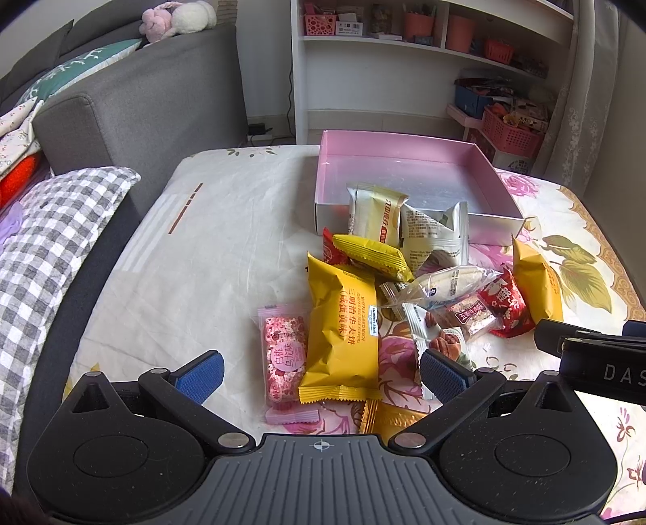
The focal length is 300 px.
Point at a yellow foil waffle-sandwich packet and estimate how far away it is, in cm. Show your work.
Pixel: (380, 256)
Endpoints: (369, 266), (381, 242)
Span in the image = √((381 - 369)² + (266 - 242)²) = 27 px
Physical span ≈ 2.1 cm
Distance = focal length × physical span / span in the image = 300 × 2.1 / 27 = 23.3 cm
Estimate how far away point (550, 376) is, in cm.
7.9
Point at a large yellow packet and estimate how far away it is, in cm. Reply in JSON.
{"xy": [342, 365], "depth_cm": 20.1}
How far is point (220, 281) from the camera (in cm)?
30.3
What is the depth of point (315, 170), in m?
0.428
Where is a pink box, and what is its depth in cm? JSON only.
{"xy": [440, 172], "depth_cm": 42.7}
